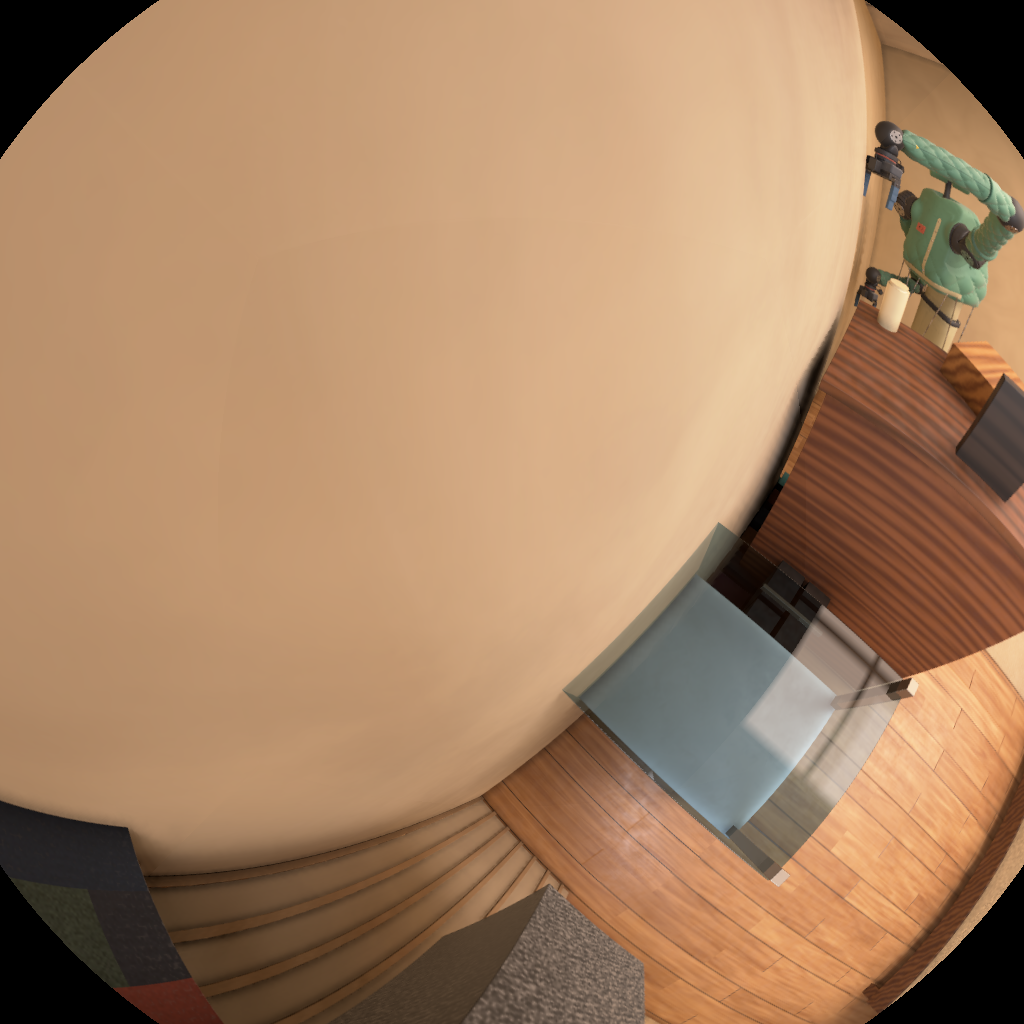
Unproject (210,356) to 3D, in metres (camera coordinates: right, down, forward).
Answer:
(-0.081, -0.042, 0.071)

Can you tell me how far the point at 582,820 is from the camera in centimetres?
113.5

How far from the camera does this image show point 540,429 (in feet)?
0.588

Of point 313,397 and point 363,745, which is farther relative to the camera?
point 363,745

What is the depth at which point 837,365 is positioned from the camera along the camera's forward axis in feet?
1.834

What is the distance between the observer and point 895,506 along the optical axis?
55.2 centimetres

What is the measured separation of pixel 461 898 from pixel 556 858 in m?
0.647

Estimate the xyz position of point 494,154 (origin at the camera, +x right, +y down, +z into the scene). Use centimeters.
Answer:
(-0.6, -11.5, 8.1)

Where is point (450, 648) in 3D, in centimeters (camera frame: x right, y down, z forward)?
(-4.4, 9.8, 25.3)

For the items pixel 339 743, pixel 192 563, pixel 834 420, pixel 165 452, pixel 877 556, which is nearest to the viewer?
pixel 165 452

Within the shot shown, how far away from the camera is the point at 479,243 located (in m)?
0.102

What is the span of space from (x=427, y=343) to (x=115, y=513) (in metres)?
0.119

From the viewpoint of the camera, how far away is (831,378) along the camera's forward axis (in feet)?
1.798

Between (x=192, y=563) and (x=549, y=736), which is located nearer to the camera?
(x=192, y=563)

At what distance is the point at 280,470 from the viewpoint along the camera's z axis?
106mm

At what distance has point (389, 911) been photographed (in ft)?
1.445

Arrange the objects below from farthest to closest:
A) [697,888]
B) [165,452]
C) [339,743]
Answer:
[697,888] → [339,743] → [165,452]

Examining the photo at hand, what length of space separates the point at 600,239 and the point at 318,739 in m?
0.346

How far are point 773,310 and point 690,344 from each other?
0.697 ft

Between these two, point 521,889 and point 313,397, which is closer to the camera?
point 313,397

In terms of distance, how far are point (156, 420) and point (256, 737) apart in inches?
8.04

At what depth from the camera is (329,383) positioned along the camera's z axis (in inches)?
3.98

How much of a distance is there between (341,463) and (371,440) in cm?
1.3
